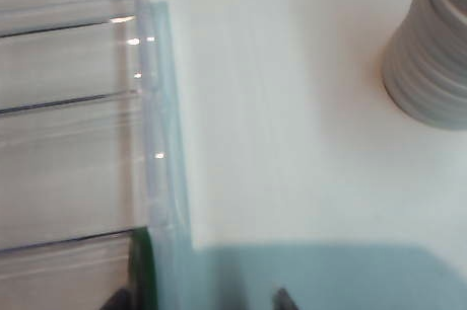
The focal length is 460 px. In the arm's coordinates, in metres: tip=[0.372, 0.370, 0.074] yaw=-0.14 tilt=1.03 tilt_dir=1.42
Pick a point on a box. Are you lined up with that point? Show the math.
Box: at (37, 121)
Spot straight below the gripper: (211, 301)
Offset right in the picture ≈ -0.058 m
Offset up in the picture ≈ 0.052 m
Picture right, in the arm's axes = (cos(yaw), sin(yaw)) = (cos(-0.14), sin(-0.14)) = (0.990, -0.140)
Picture up, in the arm's axes = (-sin(yaw), cos(yaw)) = (0.140, 0.990)
Move = offset right × picture right + offset up × picture up = -0.058 × (0.990, -0.140) + 0.052 × (0.140, 0.990) = (-0.050, 0.060) m
New position = tip + move = (0.372, 0.370) + (-0.050, 0.060) = (0.322, 0.430) m
Distance to move = √((-0.050)² + 0.060²) = 0.078 m
Lined up (within 0.02 m)? 0.078 ≥ 0.02, so no
